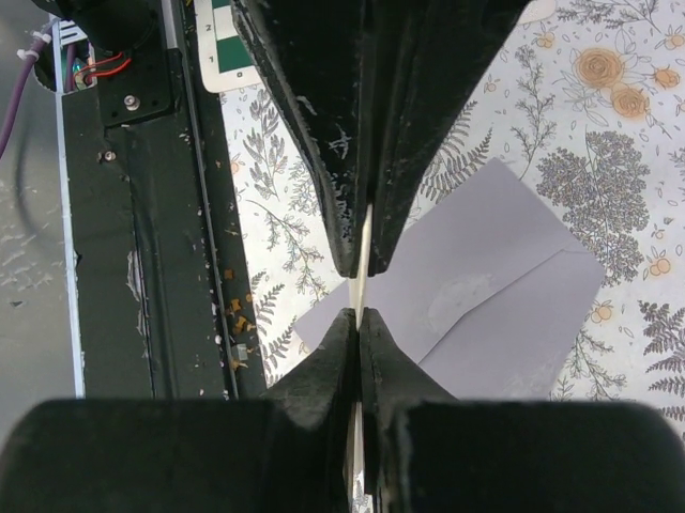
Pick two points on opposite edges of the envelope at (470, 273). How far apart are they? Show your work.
Actual span ≈ 15.6 cm
Opposite edges: (418, 221), (561, 364)
Span in pixels = √((561 - 418)² + (364 - 221)²) = 202 px
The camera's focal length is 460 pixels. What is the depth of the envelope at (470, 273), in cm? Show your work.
Distance from the camera = focal length × actual span / span in pixels = 460 × 15.6 / 202 = 35.5 cm
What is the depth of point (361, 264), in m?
0.12
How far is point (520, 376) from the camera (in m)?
0.35
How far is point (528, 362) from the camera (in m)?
0.35
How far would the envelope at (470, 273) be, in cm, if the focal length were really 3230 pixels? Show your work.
Distance from the camera = focal length × actual span / span in pixels = 3230 × 15.6 / 202 = 249.4 cm
